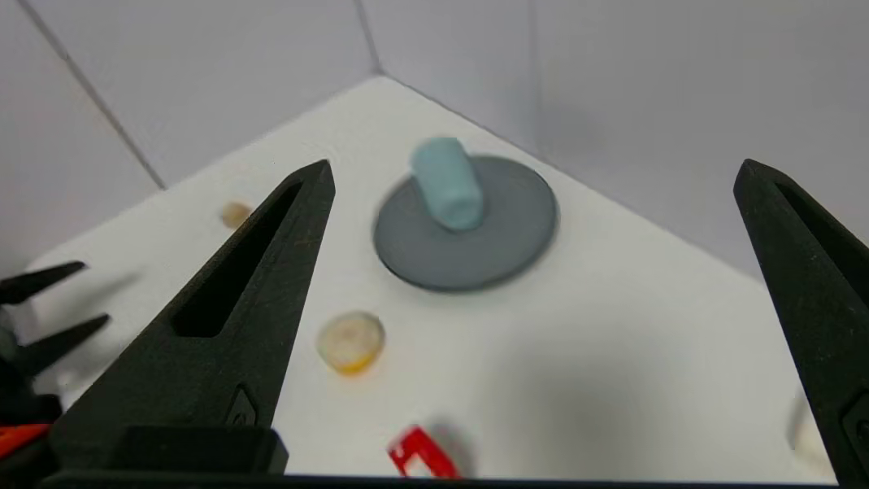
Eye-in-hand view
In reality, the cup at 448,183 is 7.0 centimeters wide.
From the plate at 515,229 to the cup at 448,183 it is 10.4 centimeters.
